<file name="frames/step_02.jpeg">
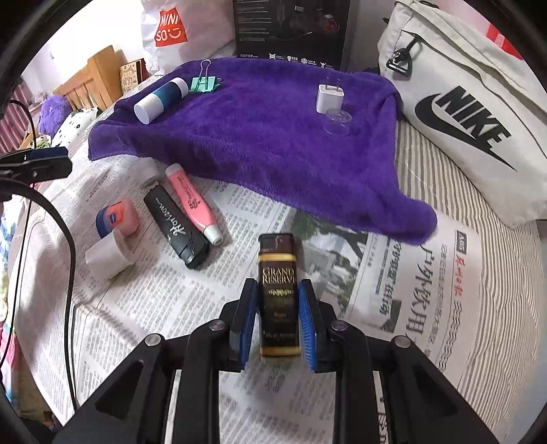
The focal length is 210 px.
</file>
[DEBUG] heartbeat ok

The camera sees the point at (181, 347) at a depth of 68 millimetres.
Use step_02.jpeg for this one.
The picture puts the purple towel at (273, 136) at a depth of 187 millimetres.
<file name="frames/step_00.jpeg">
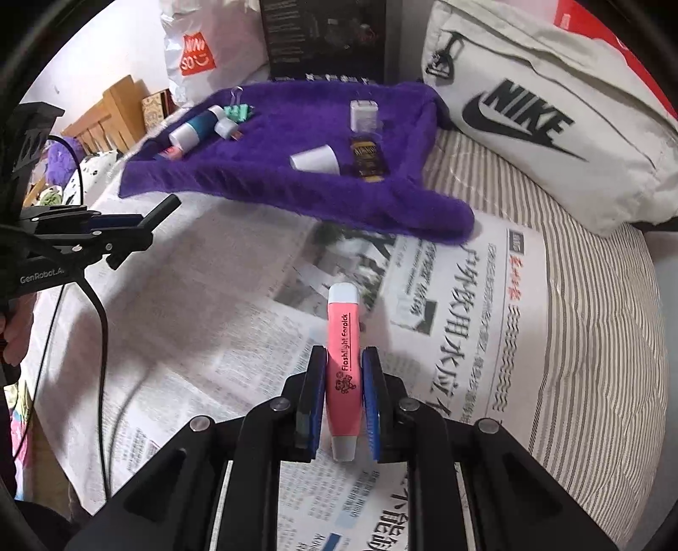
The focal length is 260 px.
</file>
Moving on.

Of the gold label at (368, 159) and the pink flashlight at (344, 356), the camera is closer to the pink flashlight.
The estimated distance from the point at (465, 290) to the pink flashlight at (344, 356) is 91 millimetres.
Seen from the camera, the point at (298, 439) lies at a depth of 68 millimetres.
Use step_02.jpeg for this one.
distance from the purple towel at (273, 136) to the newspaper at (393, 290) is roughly 168 millimetres
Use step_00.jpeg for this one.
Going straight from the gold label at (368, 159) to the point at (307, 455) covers 211 millimetres.
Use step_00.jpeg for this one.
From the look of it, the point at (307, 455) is 66 millimetres from the camera.
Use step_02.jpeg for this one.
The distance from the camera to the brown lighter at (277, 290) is 116 millimetres.
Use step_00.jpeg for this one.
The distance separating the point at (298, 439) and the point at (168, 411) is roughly 113 millimetres.
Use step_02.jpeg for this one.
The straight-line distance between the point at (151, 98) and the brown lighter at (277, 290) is 269 millimetres.
